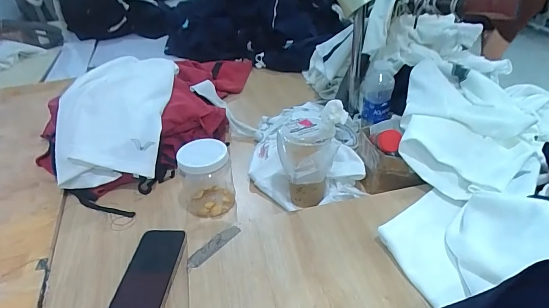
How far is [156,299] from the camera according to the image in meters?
0.496

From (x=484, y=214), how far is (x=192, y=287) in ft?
1.403

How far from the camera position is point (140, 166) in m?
0.688

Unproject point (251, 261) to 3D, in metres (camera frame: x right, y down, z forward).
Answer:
(-0.035, 0.159, 0.508)

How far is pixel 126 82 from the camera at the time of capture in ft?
2.517

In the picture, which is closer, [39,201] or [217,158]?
[217,158]

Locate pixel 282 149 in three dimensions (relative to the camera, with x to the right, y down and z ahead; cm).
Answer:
(1.3, -0.7, 55.5)

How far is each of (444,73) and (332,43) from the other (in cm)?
36.5

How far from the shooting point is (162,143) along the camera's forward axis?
0.757m

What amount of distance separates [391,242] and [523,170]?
260 mm

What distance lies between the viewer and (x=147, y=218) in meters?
0.657

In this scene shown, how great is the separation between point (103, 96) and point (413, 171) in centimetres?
64.6

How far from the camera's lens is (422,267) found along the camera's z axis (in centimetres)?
48.4

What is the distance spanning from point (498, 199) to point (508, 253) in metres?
0.092

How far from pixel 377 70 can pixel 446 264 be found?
1.367 feet

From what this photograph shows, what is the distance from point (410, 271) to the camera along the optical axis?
0.479 metres

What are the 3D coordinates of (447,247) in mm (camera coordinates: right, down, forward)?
(258, 139, 510)

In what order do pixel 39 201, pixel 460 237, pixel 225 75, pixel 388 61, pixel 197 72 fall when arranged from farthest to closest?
1. pixel 225 75
2. pixel 197 72
3. pixel 388 61
4. pixel 39 201
5. pixel 460 237

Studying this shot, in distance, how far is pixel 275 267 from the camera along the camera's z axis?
499mm

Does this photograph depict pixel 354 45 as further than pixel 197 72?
No

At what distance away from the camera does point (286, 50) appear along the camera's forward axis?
1259 millimetres

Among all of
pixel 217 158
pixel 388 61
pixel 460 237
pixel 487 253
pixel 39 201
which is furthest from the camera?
pixel 388 61

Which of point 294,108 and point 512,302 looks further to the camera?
point 294,108
